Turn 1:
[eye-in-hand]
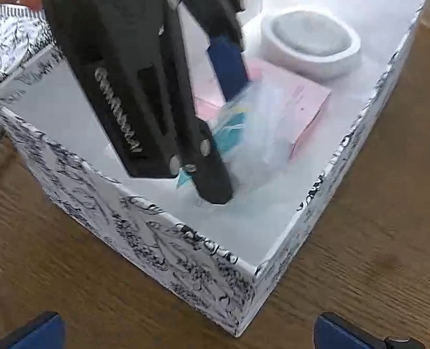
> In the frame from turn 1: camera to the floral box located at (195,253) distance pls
134 millimeters
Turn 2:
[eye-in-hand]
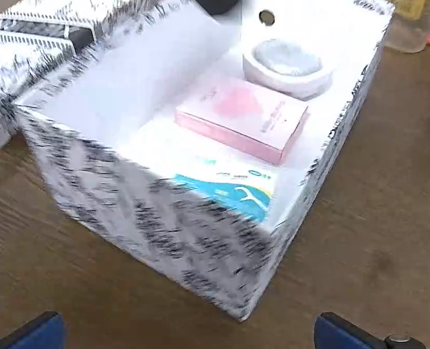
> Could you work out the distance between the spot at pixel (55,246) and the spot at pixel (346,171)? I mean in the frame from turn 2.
228 millimeters
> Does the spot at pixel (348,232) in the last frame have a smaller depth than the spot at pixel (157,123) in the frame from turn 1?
nope
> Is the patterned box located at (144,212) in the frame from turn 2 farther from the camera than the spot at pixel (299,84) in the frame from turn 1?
nope
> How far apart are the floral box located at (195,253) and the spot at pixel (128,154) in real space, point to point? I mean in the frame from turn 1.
51 millimeters
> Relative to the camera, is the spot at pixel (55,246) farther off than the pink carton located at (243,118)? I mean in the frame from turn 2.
nope
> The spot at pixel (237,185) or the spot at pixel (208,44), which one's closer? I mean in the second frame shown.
the spot at pixel (237,185)
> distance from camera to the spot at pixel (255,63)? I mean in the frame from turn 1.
299 millimeters
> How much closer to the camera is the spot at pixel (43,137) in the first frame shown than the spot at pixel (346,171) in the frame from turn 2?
153 millimeters
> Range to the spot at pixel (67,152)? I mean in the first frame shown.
144 millimeters
